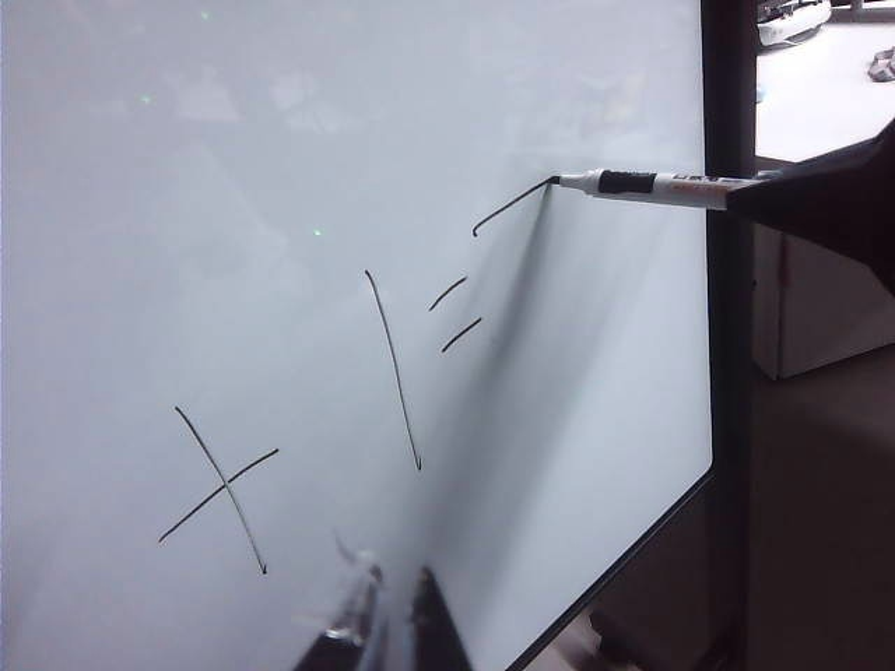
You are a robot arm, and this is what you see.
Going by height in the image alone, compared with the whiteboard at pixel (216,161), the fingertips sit lower.
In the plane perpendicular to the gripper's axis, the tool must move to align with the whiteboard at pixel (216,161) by 8.4 cm left and 2.1 cm up.
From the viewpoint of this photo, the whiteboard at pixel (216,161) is 24.0 cm away.
